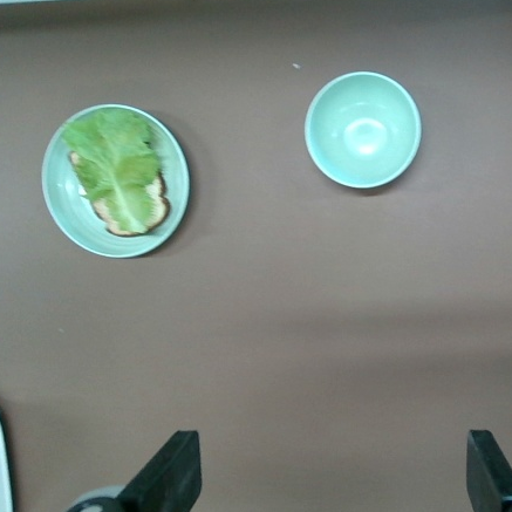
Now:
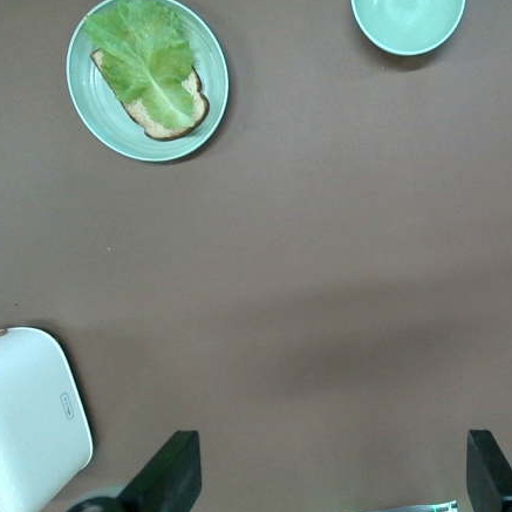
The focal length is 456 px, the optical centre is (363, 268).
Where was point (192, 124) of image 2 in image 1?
[150, 226]
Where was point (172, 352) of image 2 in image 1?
[106, 439]
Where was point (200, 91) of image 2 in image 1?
[163, 195]
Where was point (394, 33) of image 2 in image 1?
[351, 164]
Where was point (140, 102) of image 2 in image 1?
[104, 201]
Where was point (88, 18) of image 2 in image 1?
[69, 123]
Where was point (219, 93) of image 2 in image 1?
[181, 198]
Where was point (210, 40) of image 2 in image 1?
[177, 151]
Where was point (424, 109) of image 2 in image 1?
[378, 235]
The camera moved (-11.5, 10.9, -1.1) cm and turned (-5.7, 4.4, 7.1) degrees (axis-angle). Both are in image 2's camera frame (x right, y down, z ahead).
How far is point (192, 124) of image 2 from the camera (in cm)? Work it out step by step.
Same point in image 1: (150, 226)
Lens distortion: small
Without the rotation = (150, 226) rotated by (5.7, -4.4, -7.1) degrees = (96, 208)
Disparity in x = 96 − 192 = -96 px
Pixels from centre = 96 − 363 = -267 px
Depth = (focal length × move right − pixels from centre × move ahead) ÷ disparity = (456 × (-11.5) − (-267) × (-1.1)) ÷ (-96) = (-5244 − 293.7) ÷ (-96) = -5537.7 ÷ (-96) = 57.7 cm
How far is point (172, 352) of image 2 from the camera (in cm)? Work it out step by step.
Same point in image 1: (106, 439)
Lens distortion: small
Without the rotation = (106, 439) rotated by (5.7, -4.4, -7.1) degrees = (89, 428)
Disparity in x = 89 − 172 = -83 px
Pixels from centre = 89 − 363 = -274 px
Depth = (focal length × move right − pixels from centre × move ahead) ÷ disparity = (456 × (-11.5) − (-274) × (-1.1)) ÷ (-83) = (-5244 − 301.4) ÷ (-83) = -5545.4 ÷ (-83) = 66.8 cm
